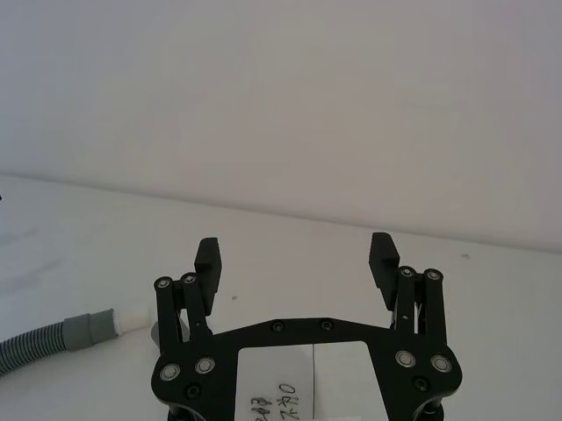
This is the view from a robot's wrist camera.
### What is the distance between the camera and the spot at pixel (392, 86)?
A) 18.8 cm B) 10.2 cm C) 34.9 cm
C

### What is the distance between the camera and the spot at pixel (322, 189)?
A) 42.9 cm B) 92.2 cm
A

### What is the distance between the camera and the spot at pixel (368, 219)?
A) 26.1 cm B) 43.4 cm C) 15.7 cm
B

